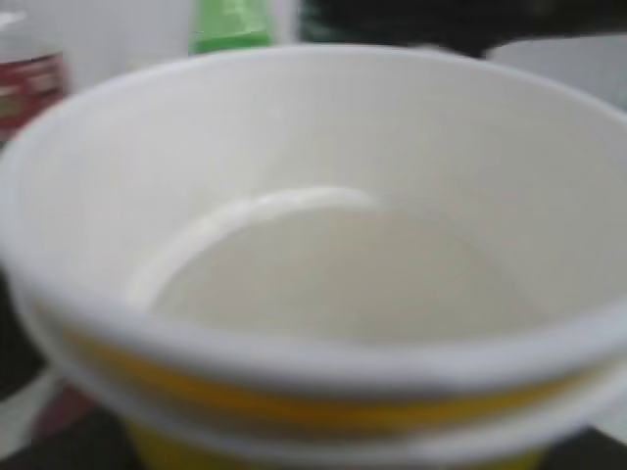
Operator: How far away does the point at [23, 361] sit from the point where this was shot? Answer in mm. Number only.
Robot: 273
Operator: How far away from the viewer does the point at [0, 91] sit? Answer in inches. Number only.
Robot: 12.4
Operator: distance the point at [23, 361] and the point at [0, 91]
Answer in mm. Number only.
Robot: 174
